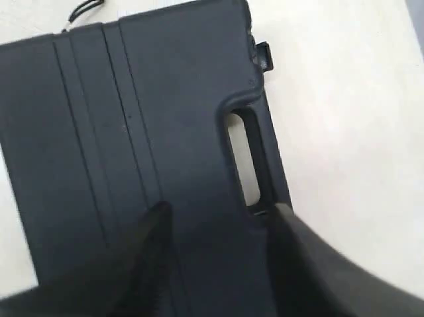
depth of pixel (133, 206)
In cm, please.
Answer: roughly 25.6 centimeters
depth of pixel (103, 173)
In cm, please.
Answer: roughly 25.7 centimeters
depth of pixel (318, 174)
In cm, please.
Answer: roughly 36.5 centimeters
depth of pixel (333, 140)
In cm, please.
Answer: roughly 36.9 centimeters
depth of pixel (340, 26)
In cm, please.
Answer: roughly 37.1 centimeters
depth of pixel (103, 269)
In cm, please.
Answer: roughly 7.1 centimeters
